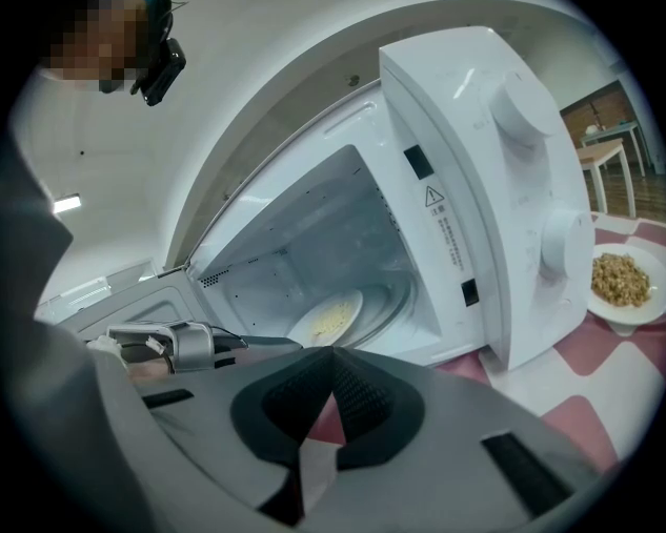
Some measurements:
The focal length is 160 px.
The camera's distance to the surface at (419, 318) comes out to 16 cm.
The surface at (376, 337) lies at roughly 18 cm from the camera.
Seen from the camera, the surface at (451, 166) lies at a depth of 7 cm.
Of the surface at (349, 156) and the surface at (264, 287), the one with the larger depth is the surface at (264, 287).
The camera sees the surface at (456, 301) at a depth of 10 cm.
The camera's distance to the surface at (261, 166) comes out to 11 cm.
